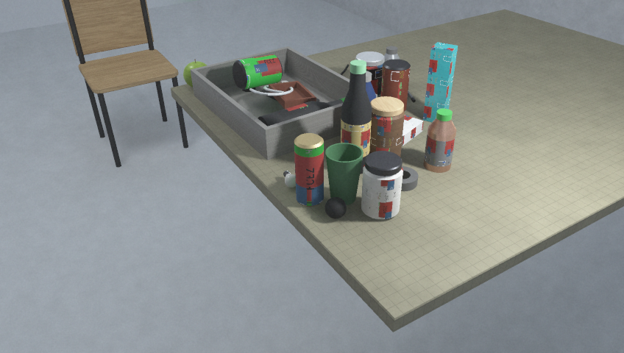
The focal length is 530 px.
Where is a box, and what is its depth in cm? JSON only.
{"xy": [439, 79], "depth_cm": 120.5}
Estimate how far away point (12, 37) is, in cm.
463.1
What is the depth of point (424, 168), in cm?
110.0
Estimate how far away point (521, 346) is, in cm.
183.0
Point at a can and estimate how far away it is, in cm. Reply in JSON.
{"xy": [396, 79], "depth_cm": 125.3}
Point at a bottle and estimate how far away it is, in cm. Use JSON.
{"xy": [440, 143], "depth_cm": 104.8}
